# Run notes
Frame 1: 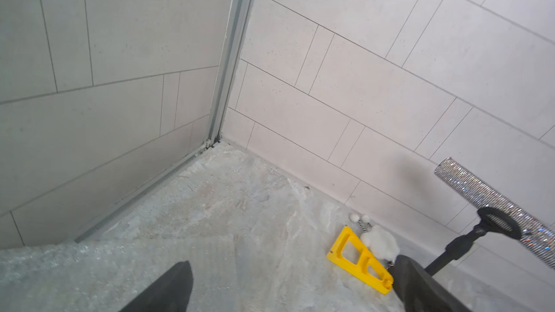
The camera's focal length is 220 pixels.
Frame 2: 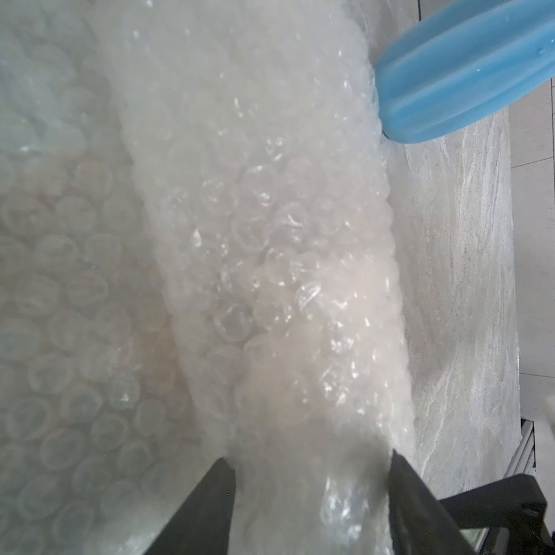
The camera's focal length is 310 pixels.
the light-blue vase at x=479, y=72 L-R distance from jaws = right 8 cm
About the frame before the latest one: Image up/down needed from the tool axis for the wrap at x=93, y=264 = down
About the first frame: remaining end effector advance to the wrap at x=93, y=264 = 10 cm
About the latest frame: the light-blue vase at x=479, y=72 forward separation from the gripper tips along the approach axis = 12 cm
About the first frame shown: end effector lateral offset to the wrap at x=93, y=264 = left 24 cm
